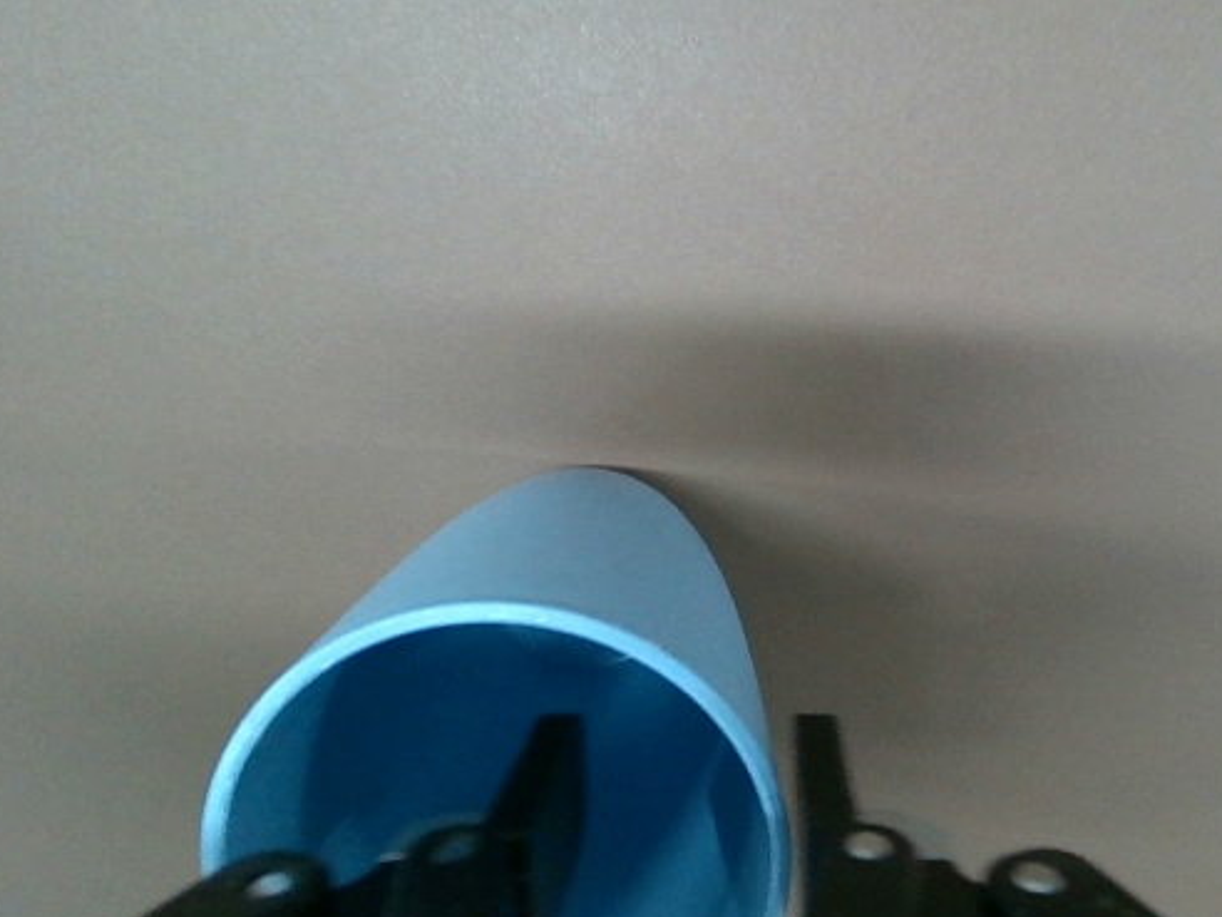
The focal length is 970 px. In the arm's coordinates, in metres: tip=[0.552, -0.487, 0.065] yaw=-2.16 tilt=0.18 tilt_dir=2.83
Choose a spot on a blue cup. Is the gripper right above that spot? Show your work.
Blue cup: at (570, 595)
Going straight down, the gripper lands at: (687, 586)
Gap right in the image ≈ -0.014 m
Gap up in the image ≈ 0.043 m
Image right, in the arm's axes = (cos(yaw), sin(yaw)) = (cos(-2.16), sin(-2.16)) = (-0.556, -0.831)
Image up, in the arm's axes = (-sin(yaw), cos(yaw)) = (0.831, -0.556)
Move = gap right × image right + gap up × image up = -0.014 × (-0.556, -0.831) + 0.043 × (0.831, -0.556) = (0.044, -0.012) m
Target = tip + move = (0.552, -0.487) + (0.044, -0.012) = (0.596, -0.499) m
Distance to move = √(0.044² + (-0.012)²) = 0.046 m
Lined up (within 0.02 m)? 0.046 ≥ 0.02, so no
